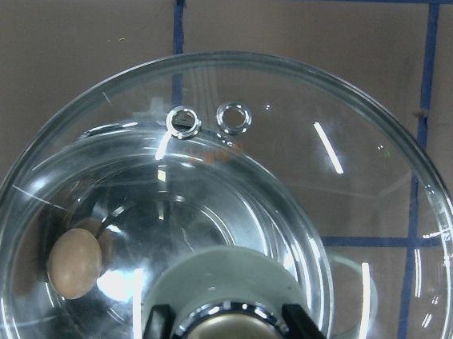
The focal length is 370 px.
Question: After rotating the image 360 degrees, does the egg @ x=74, y=260 appear to the left of the lid?
(A) no
(B) yes
Answer: B

Question: Suppose someone stood far beyond both objects, looking straight back toward the camera. Which would be nearer to them, the egg @ x=74, y=260 or the lid?
(A) the lid
(B) the egg
Answer: A

Question: In image terms, which way, left or right, should the gripper shift to go from the egg @ x=74, y=260 over to the lid?
(A) left
(B) right
Answer: B

Question: Using a heat-style depth colormap where near is light and far is dark, would the egg @ x=74, y=260 or the lid be the darker patch? Choose the egg @ x=74, y=260 or the lid.
(A) the egg
(B) the lid
Answer: B

